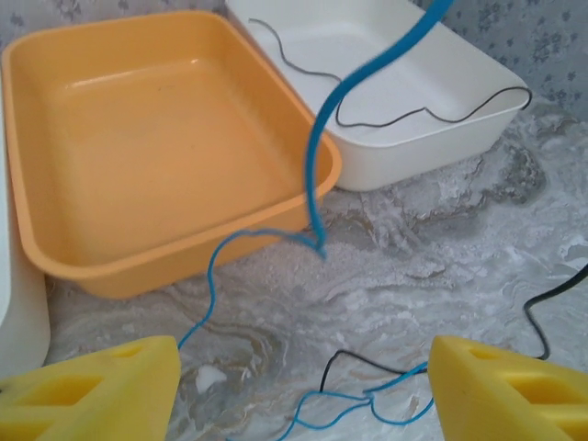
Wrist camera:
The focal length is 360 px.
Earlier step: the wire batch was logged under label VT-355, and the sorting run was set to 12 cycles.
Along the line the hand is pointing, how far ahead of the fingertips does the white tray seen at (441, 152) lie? 30.2 cm.
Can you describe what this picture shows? Blue and black wires lie on and hang over a grey marbled surface with an orange tray and white containers, seen between two yellow gripper fingers.
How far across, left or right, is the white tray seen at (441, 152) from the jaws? Right by 14.5 cm.
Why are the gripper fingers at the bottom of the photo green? They aren't green; the gripper fingers are yellow.
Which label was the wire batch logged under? The wire batch was logged under label VT-355.
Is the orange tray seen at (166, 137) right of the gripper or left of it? Left.
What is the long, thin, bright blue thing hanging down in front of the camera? It looks like a blue wire or cable.
